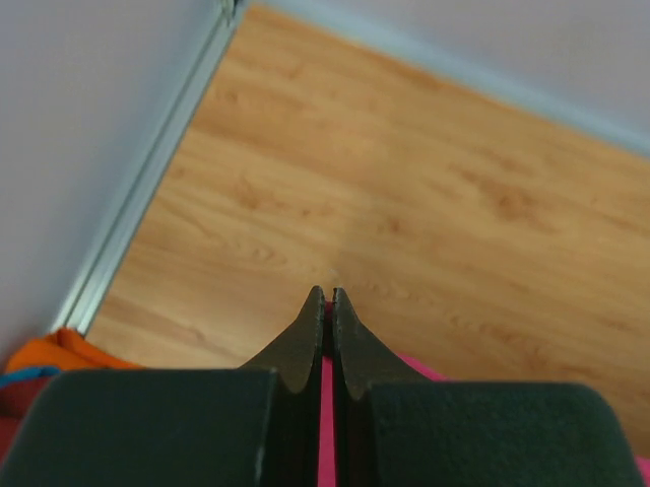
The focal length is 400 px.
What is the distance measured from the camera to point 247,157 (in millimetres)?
500

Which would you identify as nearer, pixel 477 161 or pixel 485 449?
pixel 485 449

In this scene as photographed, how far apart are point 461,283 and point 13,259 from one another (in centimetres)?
48.1

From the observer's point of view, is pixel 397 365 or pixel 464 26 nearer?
pixel 397 365

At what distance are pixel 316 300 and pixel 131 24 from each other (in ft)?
1.385

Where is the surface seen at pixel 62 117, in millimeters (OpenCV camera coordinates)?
(-246, -118, 357)

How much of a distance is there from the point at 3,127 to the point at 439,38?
51.0 cm

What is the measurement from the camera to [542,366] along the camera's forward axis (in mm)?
494

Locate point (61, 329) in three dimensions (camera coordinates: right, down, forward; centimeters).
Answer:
(-29.6, 9.1, 42.9)

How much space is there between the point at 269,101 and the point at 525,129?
14.41 inches

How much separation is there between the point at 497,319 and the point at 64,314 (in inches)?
20.23

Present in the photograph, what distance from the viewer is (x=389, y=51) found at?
56.7 cm

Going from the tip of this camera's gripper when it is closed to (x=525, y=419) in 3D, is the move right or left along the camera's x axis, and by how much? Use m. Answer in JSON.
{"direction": "right", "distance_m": 0.016}

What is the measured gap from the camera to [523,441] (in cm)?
3.0

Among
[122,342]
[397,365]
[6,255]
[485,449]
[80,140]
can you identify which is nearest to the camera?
[485,449]

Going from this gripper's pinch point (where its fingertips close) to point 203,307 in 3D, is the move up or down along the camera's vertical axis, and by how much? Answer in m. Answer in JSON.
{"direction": "down", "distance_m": 0.050}

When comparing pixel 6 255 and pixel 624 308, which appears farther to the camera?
pixel 624 308

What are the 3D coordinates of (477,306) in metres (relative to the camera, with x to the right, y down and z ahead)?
(0.185, 0.076, 0.500)

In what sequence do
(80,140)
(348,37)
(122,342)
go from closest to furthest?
(80,140) < (122,342) < (348,37)

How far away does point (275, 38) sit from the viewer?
54.5 cm

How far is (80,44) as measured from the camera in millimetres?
347

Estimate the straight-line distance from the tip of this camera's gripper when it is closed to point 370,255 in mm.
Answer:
349

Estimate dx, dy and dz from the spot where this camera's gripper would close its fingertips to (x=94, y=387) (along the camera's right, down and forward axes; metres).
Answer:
(-0.019, -0.009, -0.116)

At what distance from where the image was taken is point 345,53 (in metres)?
0.555

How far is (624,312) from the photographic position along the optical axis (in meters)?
0.526

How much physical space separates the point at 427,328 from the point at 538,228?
0.213 meters

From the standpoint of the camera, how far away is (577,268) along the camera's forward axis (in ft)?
1.742
